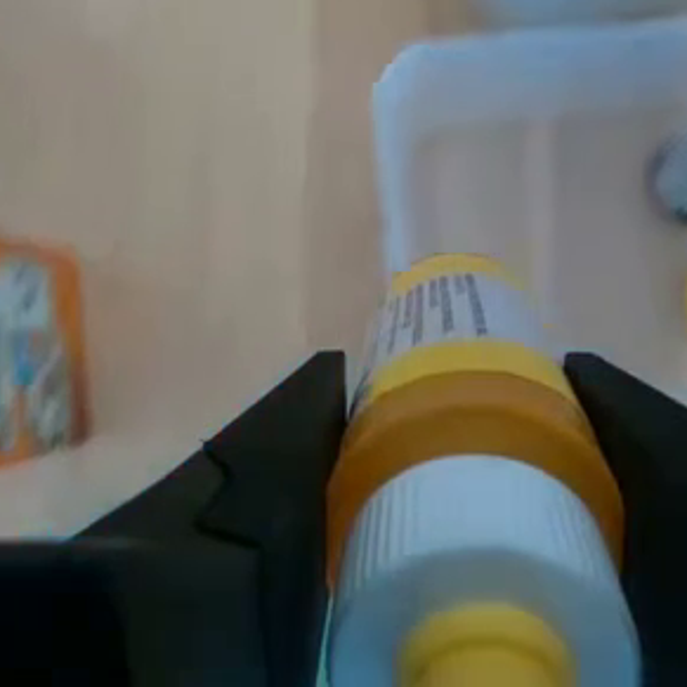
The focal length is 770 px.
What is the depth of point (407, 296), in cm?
12.8
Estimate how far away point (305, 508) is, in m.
0.069
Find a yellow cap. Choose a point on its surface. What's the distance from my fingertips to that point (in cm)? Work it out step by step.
Where the fingertips would meet: at (462, 387), depth ≈ 10.9 cm
Yellow cap: at (482, 643), depth ≈ 6.1 cm
Forward = object depth - fingertip depth = 6.1 - 10.9 = -4.8 cm
Right of the fingertips ≈ -0.3 cm
Down from the fingertips ≈ 1.2 cm
Distance = √(forward² + right² + down²) = √((-4.8)² + (-0.3)² + 1.2²) = 5.0 cm
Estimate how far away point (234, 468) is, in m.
0.071
